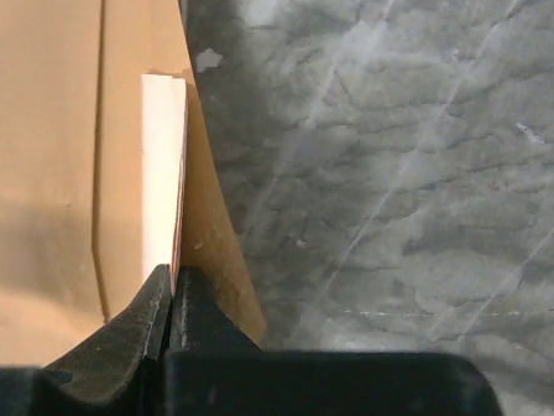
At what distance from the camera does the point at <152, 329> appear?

~94 millimeters.

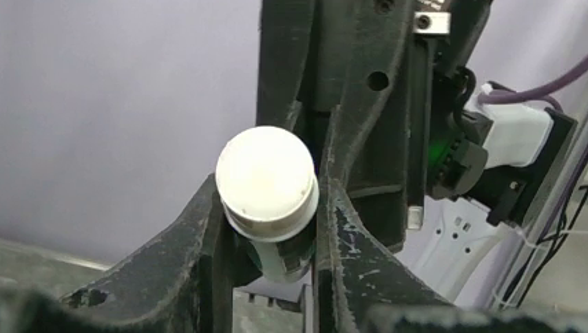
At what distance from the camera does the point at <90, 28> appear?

~769 millimeters.

